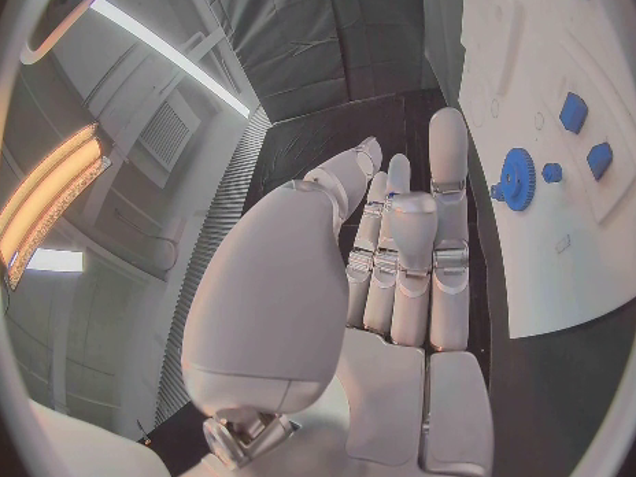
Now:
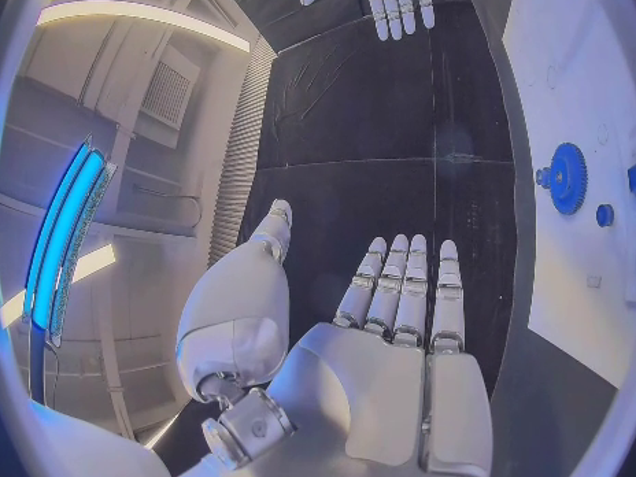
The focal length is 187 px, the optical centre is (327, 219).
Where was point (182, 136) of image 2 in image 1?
[172, 180]
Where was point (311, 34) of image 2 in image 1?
[304, 112]
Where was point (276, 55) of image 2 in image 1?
[271, 125]
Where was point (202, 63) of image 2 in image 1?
[203, 118]
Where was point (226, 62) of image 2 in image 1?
[225, 123]
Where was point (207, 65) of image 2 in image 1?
[207, 120]
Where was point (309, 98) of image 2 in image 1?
[295, 167]
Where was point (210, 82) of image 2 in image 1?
[207, 137]
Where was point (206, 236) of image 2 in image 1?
[178, 282]
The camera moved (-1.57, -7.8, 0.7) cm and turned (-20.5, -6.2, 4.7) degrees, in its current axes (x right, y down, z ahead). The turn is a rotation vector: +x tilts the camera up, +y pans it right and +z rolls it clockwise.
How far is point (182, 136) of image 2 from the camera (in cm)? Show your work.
In image 1: (172, 180)
Lens distortion: too large to triangulate
Depth by eye ≈ 143.9 cm
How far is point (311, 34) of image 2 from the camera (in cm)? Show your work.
In image 1: (304, 112)
Lens distortion: too large to triangulate
Depth by eye ≈ 109.0 cm
